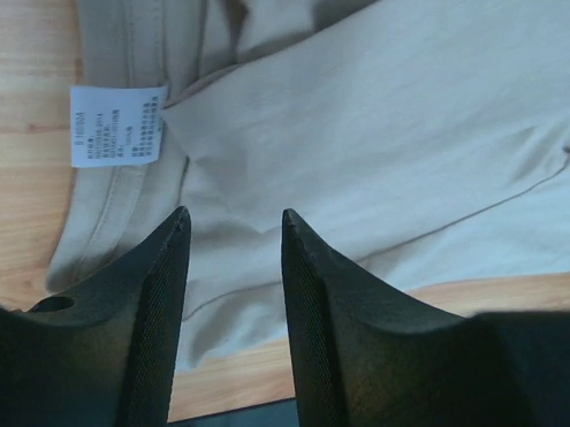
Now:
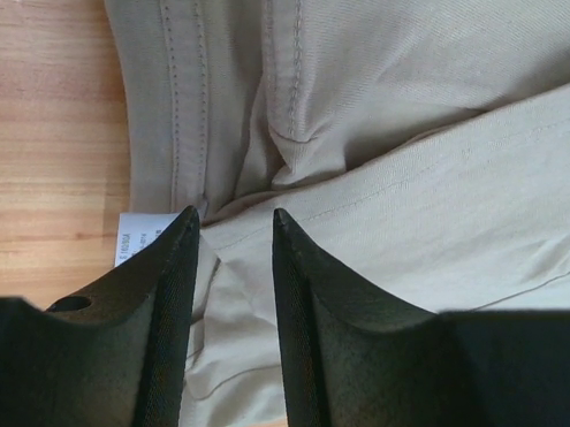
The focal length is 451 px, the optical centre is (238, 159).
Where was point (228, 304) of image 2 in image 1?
[202, 211]
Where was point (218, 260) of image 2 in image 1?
[186, 159]
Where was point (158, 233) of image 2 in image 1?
[115, 113]
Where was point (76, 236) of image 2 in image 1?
[29, 128]
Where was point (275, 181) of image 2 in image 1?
[239, 47]
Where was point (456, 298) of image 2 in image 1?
[442, 203]
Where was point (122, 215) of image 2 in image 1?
[73, 89]
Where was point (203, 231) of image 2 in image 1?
[166, 117]
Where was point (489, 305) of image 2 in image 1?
[477, 212]
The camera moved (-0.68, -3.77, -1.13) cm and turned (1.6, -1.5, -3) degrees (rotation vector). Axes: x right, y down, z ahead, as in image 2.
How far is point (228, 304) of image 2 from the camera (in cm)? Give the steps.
Same point in image 1: (202, 211)
Lens distortion: small
Corrected for the turn = (202, 211) rotated by (-1.6, 1.5, 3) degrees = (211, 222)
Disparity in y = 222 − 304 = -82 px
Pixels from centre = 222 − 159 = 63 px
Depth = (focal length × move down − pixels from centre × move ahead) / disparity = (451 × (-3.77) − 63 × (-1.13)) / (-82) = (-1700.27 − (-71.19)) / (-82) = -1629.08 / (-82) = 19.9 cm
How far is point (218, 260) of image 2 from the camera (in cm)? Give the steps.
Same point in image 1: (186, 159)
Lens distortion: small
Corrected for the turn = (186, 159) rotated by (-1.6, 1.5, 3) degrees = (198, 169)
Disparity in y = 169 − 260 = -91 px
Pixels from centre = 169 − 159 = 10 px
Depth = (focal length × move down − pixels from centre × move ahead) / disparity = (451 × (-3.77) − 10 × (-1.13)) / (-91) = (-1700.27 − (-11.3)) / (-91) = -1688.97 / (-91) = 18.6 cm
